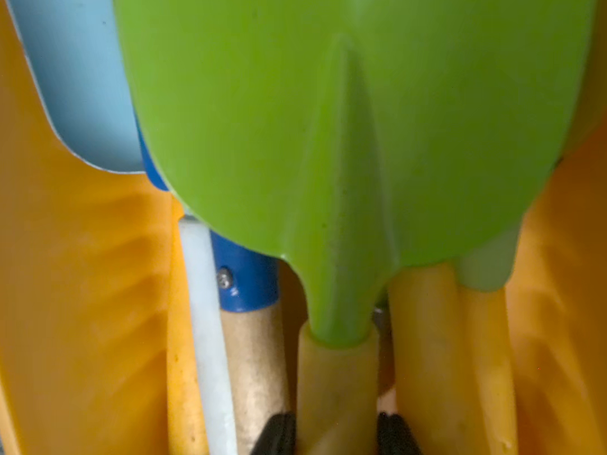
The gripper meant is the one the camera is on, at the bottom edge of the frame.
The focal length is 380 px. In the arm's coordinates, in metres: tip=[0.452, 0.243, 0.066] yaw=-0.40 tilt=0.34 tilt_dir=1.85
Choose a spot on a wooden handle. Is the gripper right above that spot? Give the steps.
Wooden handle: at (257, 381)
Spot straight below the gripper: (341, 435)
Error right in the picture ≈ -0.026 m
Error up in the picture ≈ 0.005 m
Picture right, in the arm's axes = (cos(yaw), sin(yaw)) = (cos(-0.40), sin(-0.40)) = (0.921, -0.389)
Picture up, in the arm's axes = (-sin(yaw), cos(yaw)) = (0.389, 0.921)
Move = error right × picture right + error up × picture up = -0.026 × (0.921, -0.389) + 0.005 × (0.389, 0.921) = (-0.022, 0.015) m
New position = tip + move = (0.452, 0.243) + (-0.022, 0.015) = (0.430, 0.258) m
Length of the move = √((-0.022)² + 0.015²) = 0.027 m
Lined up (within 0.02 m)? 0.027 ≥ 0.02, so no
